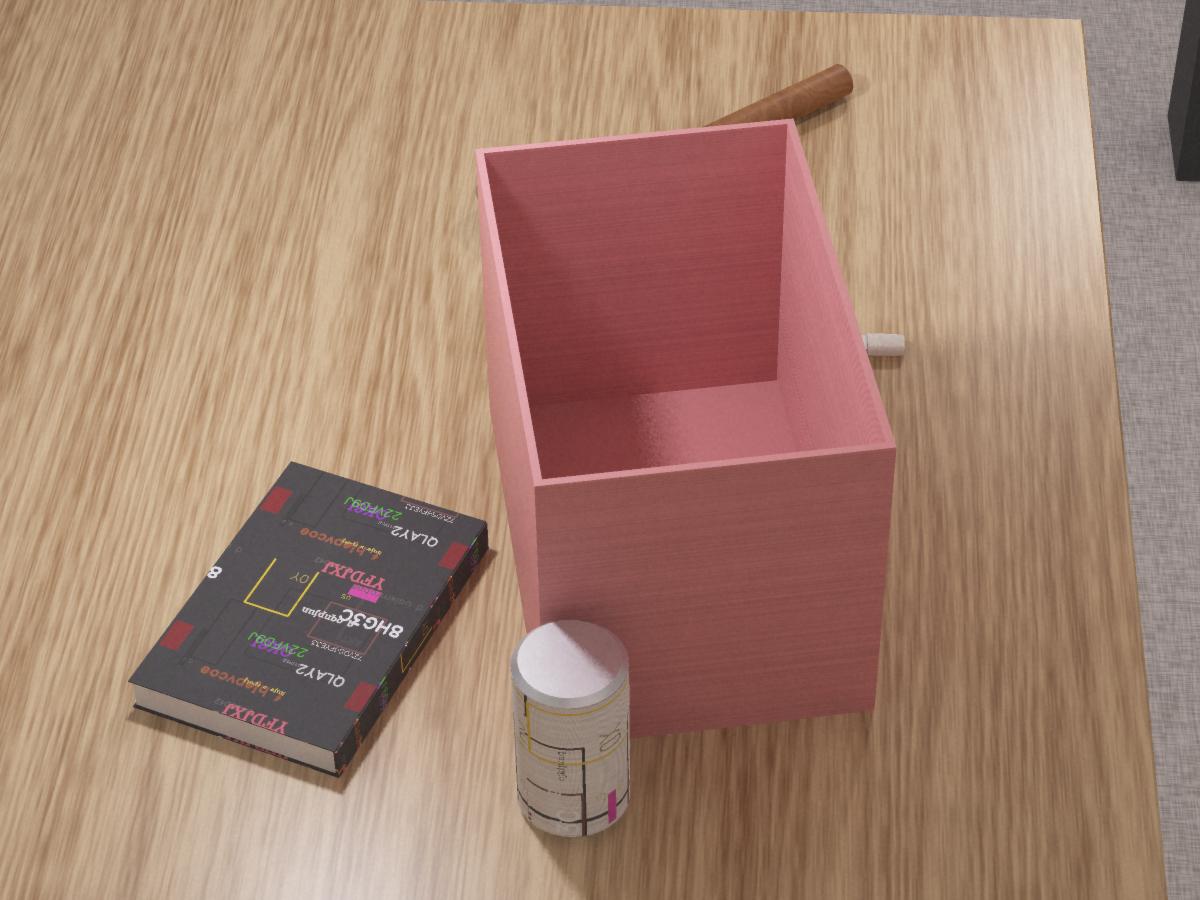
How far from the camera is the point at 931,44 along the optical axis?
216.6cm

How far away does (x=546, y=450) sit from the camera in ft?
6.034

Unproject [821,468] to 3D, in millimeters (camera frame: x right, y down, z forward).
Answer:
(122, 10, 1528)

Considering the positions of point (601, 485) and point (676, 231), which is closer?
point (601, 485)

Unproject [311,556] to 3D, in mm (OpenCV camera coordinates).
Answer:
(-181, 67, 1743)

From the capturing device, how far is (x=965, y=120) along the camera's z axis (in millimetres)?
2095

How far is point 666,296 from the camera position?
5.970 feet

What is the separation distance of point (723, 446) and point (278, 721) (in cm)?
37.2

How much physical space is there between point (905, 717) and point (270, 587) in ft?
1.307

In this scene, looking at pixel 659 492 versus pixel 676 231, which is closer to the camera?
pixel 659 492

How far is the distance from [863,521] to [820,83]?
0.617m

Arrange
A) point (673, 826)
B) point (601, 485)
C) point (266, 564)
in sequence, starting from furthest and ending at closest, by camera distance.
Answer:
1. point (266, 564)
2. point (673, 826)
3. point (601, 485)

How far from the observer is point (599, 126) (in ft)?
6.877

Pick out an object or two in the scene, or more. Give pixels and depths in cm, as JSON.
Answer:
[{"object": "book", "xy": [311, 618], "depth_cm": 170.5}]

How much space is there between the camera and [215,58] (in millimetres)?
2165

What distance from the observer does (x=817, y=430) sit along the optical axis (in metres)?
1.745

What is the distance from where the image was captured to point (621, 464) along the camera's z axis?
1.829m

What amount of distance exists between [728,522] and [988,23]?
776 mm
